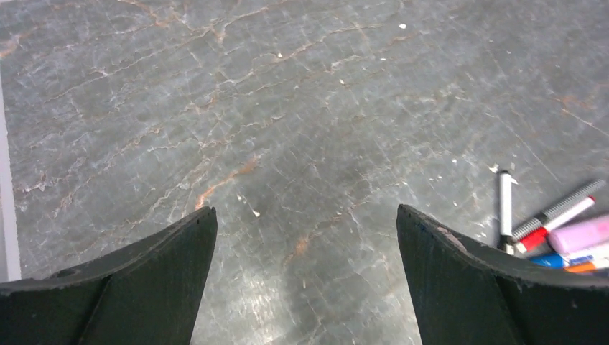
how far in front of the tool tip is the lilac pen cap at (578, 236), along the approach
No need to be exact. 7 centimetres
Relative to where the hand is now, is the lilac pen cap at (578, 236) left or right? Right
